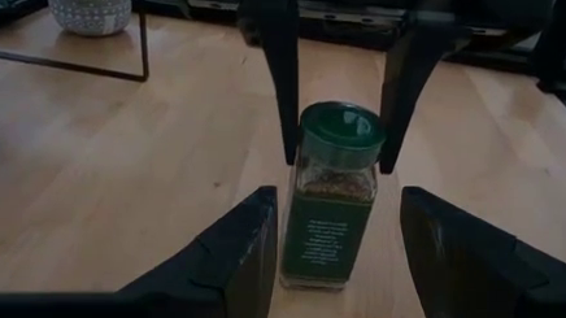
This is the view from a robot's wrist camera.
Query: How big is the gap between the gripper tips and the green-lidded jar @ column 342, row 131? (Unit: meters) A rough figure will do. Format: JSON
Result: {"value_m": 0.09}
